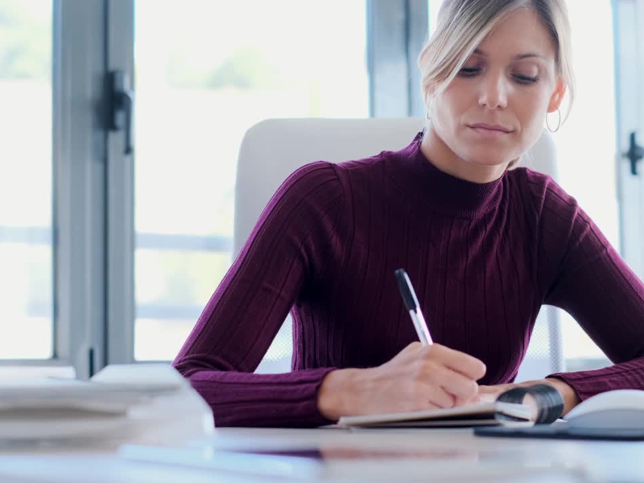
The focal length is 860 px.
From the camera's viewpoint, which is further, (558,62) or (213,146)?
(213,146)

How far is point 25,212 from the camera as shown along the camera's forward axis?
2628 millimetres

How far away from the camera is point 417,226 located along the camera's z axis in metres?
1.34

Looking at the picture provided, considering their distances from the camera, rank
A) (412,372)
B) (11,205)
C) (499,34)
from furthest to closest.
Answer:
(11,205) > (499,34) > (412,372)

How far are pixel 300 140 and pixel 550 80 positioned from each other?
413mm

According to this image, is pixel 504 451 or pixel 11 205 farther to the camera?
pixel 11 205

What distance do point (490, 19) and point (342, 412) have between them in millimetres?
643

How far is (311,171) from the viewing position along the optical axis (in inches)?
51.9

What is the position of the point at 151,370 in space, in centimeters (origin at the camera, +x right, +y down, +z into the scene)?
(-10, 8, 53)

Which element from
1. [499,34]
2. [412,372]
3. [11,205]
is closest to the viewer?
[412,372]

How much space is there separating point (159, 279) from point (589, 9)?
1.75 meters

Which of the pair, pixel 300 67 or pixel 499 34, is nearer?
pixel 499 34

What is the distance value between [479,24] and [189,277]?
1.67 meters

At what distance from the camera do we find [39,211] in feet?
8.65

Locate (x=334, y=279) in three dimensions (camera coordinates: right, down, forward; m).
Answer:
(0.02, 0.06, 1.30)

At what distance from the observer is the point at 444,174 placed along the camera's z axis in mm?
1346

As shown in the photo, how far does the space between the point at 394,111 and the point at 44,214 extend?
1160 millimetres

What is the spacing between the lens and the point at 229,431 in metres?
0.83

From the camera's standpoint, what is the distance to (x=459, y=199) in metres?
1.35

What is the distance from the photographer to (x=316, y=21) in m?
2.86

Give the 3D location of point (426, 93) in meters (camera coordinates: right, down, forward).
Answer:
(0.17, -0.24, 1.38)

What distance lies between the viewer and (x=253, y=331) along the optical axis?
1155mm

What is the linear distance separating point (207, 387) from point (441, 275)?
47 centimetres
